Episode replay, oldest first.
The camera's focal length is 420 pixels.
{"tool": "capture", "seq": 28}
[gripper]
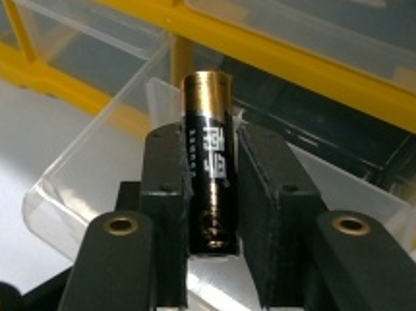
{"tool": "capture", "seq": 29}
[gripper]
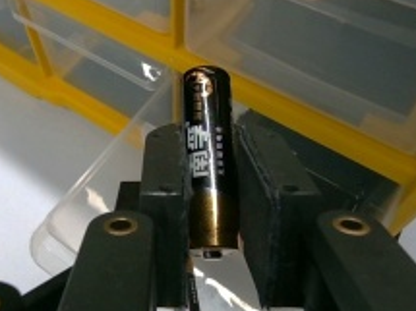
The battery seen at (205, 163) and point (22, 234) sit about eight inches from each other.
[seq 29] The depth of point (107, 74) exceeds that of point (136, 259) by eight inches.
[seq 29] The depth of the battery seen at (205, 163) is four inches.
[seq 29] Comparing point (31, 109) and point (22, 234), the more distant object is point (31, 109).
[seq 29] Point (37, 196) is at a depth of eleven inches.
